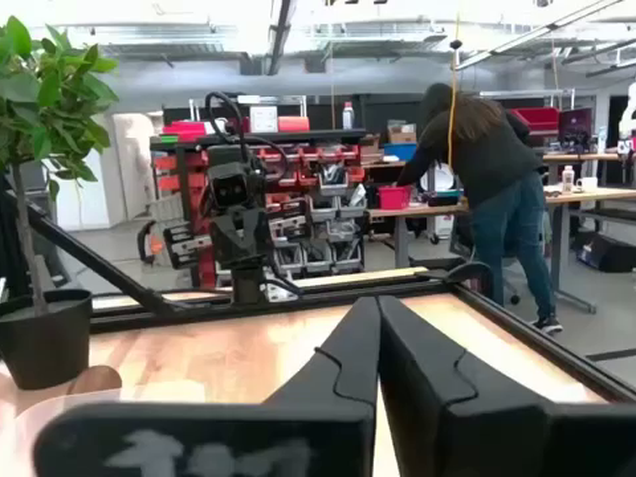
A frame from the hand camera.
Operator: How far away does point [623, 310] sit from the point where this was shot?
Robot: ~257.7 centimeters
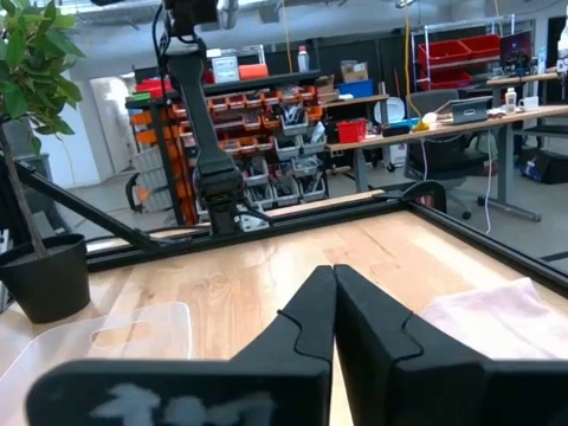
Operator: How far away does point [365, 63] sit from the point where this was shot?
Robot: ~445.1 centimeters
